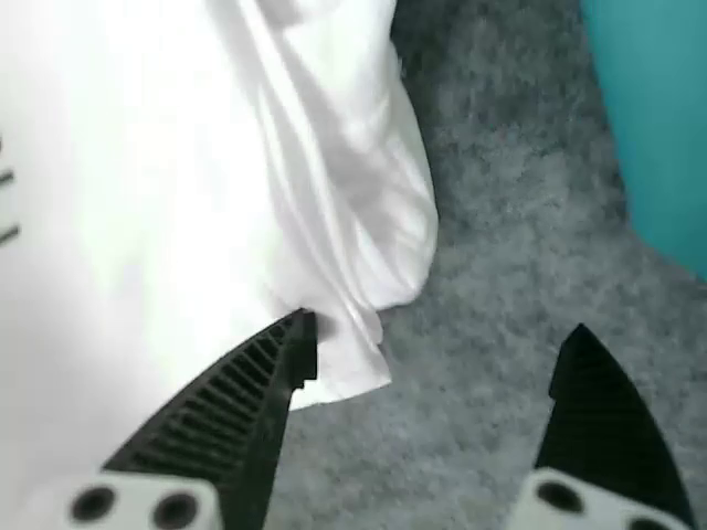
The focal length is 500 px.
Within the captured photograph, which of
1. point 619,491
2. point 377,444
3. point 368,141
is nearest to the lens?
point 619,491

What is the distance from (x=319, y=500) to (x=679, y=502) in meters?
0.137

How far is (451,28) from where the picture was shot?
4.68 inches

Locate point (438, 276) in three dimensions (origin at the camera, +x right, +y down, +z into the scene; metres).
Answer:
(0.026, 0.005, 0.143)

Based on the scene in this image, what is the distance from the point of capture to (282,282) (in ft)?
0.399

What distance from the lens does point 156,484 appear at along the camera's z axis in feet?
0.246

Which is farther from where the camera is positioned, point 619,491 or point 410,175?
point 410,175

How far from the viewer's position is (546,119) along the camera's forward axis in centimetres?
12.5

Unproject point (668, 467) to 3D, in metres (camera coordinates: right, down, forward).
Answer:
(0.050, 0.033, 0.079)

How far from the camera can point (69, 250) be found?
135 millimetres

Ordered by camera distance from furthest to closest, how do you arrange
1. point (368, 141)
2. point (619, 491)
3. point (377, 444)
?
point (377, 444)
point (368, 141)
point (619, 491)

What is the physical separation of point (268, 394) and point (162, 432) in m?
0.021

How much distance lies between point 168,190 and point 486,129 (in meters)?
0.080

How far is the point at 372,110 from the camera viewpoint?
0.353ft

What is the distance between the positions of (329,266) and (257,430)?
43 mm

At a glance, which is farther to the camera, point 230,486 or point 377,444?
point 377,444

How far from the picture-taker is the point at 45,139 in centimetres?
12.7

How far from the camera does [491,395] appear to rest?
0.158 m

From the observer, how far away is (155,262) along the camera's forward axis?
129mm

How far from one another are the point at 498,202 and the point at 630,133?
0.040 meters

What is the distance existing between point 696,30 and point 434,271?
81mm

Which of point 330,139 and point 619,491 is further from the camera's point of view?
point 330,139

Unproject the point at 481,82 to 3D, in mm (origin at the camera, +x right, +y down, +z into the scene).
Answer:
(33, -43, 123)
